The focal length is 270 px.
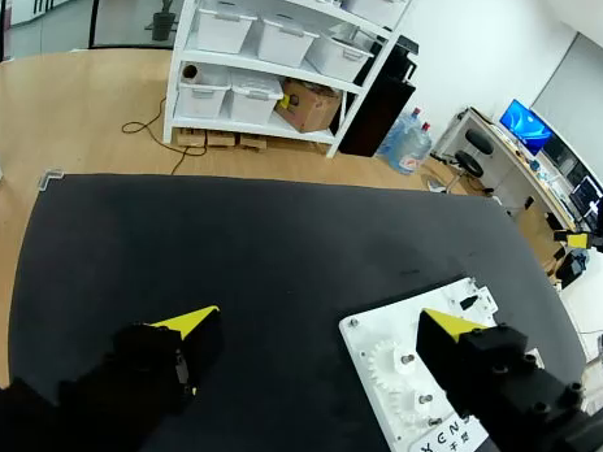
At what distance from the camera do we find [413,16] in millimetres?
1484

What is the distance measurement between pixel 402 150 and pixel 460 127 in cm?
111.1

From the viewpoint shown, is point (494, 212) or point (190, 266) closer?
point (190, 266)

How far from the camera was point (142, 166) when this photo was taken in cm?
119.1

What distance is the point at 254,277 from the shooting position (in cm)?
29.4

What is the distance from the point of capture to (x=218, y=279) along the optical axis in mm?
275

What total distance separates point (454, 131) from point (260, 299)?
9.683ft

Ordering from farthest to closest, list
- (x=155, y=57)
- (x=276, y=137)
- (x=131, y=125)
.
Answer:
(x=155, y=57), (x=276, y=137), (x=131, y=125)

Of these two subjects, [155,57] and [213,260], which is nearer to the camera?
[213,260]

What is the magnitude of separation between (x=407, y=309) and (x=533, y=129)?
3.088 m

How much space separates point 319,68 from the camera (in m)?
1.349

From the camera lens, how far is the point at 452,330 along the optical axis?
90mm

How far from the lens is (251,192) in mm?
375

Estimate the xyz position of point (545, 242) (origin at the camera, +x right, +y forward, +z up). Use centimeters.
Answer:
(152.7, 121.7, -12.9)

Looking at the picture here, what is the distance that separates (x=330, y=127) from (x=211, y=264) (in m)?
1.712

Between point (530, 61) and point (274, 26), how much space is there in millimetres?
2861

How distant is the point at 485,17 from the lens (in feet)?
4.749

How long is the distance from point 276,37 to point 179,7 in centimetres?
178.8

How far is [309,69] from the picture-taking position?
1.342 m

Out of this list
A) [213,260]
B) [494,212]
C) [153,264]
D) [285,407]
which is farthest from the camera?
[494,212]

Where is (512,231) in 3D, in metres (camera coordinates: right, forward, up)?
(0.672, 0.687, -0.028)

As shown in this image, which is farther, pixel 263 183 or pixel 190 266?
pixel 263 183

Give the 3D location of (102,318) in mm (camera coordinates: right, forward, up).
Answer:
(-185, 193, -88)
